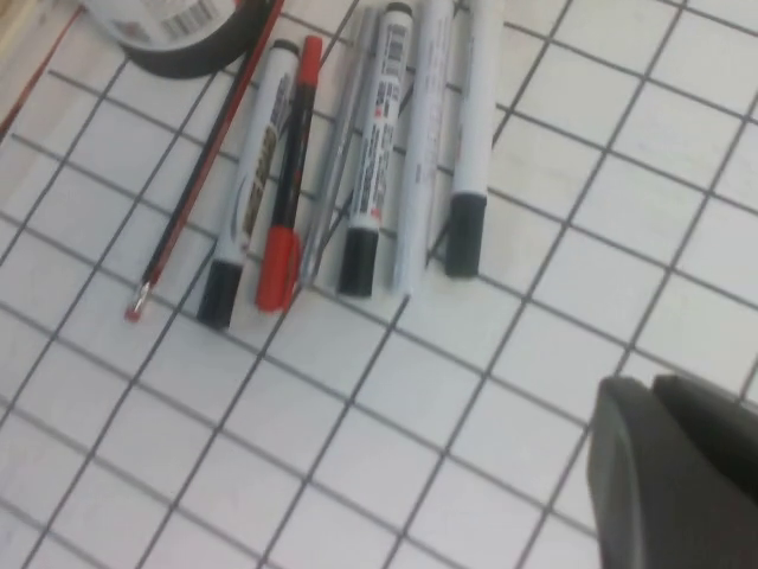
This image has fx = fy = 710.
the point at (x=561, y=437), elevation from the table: 0.0 centimetres
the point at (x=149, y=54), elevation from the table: 2.4 centimetres
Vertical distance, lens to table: 32.5 centimetres
